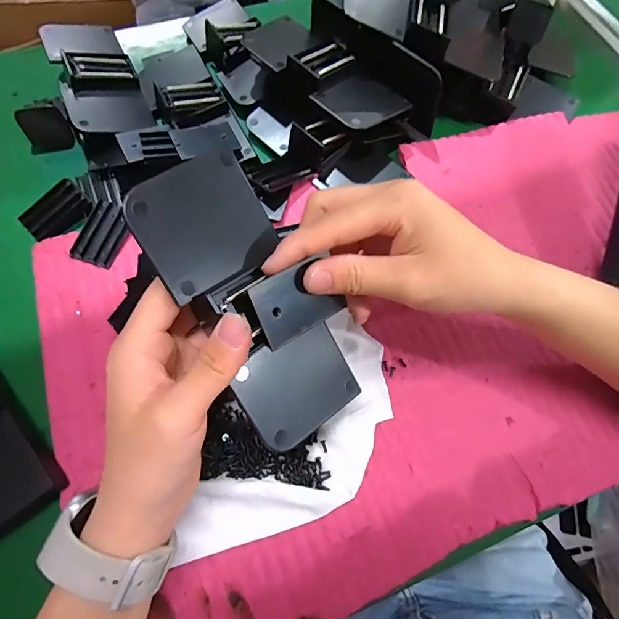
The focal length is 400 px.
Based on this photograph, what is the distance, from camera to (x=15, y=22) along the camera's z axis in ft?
3.418

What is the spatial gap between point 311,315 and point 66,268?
0.221 meters

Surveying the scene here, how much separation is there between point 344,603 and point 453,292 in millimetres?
199

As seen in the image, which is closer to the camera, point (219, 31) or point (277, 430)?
point (277, 430)

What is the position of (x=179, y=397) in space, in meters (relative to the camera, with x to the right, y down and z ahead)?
(-0.058, 0.039, 0.178)

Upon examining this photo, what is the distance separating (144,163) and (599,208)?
411 millimetres

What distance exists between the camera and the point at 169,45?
432mm

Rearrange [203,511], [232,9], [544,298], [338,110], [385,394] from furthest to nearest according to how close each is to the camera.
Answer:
[232,9]
[338,110]
[385,394]
[203,511]
[544,298]

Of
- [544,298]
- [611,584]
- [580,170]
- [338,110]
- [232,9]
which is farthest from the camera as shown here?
[611,584]

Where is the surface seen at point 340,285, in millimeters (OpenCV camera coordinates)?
(16, -13, 211)

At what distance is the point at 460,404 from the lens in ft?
0.956

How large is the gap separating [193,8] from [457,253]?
791mm

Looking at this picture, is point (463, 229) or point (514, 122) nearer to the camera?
point (463, 229)

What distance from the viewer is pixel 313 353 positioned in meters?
0.241

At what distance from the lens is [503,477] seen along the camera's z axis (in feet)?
0.892

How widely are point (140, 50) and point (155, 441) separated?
17.28 inches

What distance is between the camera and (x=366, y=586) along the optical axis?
0.807ft

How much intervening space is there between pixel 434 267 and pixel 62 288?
0.915 ft

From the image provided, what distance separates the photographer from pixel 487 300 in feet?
0.684

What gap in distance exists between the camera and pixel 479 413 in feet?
0.950

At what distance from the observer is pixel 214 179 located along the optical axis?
0.700ft

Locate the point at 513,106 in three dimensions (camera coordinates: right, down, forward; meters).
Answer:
(0.200, -0.198, 0.390)
